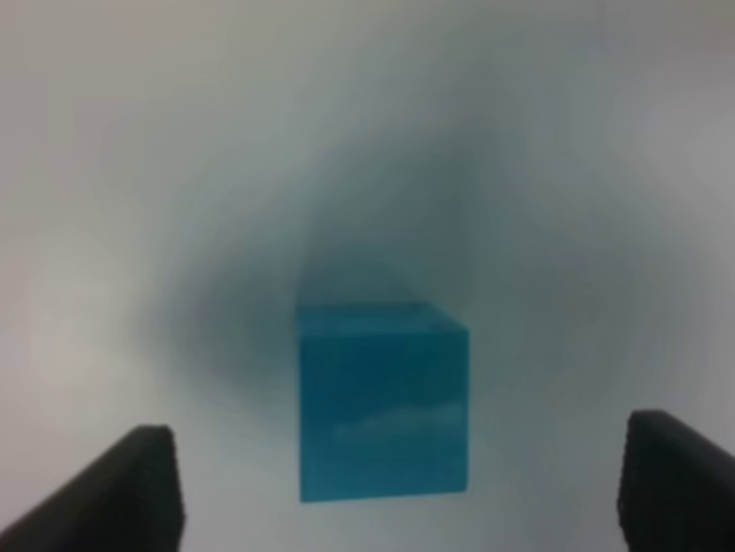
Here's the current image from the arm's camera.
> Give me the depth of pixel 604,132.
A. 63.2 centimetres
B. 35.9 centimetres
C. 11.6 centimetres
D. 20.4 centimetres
D.
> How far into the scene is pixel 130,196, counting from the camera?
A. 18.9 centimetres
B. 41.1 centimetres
A.
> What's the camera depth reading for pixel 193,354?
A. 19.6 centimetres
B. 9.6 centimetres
A.
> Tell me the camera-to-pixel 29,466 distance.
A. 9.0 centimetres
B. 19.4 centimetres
B.
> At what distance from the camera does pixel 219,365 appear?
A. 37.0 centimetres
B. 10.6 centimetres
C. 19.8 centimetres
C.
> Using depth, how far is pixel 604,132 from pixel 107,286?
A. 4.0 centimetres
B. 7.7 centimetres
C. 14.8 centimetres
C.
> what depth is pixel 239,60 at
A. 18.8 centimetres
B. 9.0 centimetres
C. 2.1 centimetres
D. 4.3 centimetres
A.
